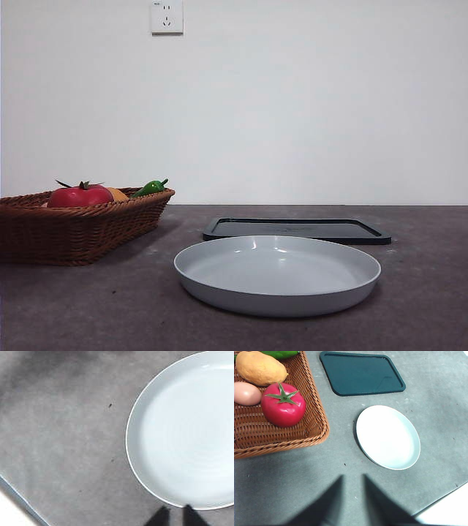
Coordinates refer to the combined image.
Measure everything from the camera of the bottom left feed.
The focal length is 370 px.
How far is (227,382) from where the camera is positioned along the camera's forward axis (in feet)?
1.290

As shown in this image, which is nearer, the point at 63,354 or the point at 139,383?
the point at 139,383

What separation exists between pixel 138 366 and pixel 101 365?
2.28 inches

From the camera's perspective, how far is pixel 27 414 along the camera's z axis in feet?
1.727

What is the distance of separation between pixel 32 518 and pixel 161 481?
165 mm

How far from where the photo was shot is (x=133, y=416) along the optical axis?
0.420 metres

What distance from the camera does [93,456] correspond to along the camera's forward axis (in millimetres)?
443

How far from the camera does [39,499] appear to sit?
45.3 cm

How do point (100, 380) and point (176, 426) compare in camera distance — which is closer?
point (176, 426)

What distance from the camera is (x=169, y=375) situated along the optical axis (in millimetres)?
424

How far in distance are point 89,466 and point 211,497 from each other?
15.7cm

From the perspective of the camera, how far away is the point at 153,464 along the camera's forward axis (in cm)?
39.3

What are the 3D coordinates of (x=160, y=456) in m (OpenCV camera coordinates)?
(0.047, 0.020, 0.395)

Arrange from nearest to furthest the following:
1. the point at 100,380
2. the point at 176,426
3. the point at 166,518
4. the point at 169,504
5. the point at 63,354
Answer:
1. the point at 166,518
2. the point at 169,504
3. the point at 176,426
4. the point at 100,380
5. the point at 63,354

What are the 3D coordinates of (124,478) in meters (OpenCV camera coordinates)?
(0.009, 0.045, 0.410)

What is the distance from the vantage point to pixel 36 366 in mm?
562

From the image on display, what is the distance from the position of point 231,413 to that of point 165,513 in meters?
0.282
